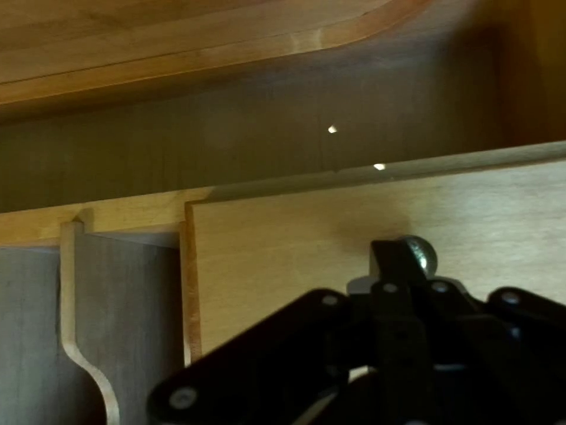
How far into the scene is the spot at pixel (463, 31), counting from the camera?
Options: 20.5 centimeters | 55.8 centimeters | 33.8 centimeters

33.8 centimeters

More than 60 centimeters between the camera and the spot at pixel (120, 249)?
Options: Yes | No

No

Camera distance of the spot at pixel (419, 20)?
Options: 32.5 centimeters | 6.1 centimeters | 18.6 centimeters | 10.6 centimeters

32.5 centimeters

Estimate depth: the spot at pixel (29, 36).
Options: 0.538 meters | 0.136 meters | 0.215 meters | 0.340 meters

0.340 meters

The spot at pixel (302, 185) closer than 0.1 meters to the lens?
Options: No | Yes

No

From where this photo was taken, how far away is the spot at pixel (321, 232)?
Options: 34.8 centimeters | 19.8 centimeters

19.8 centimeters

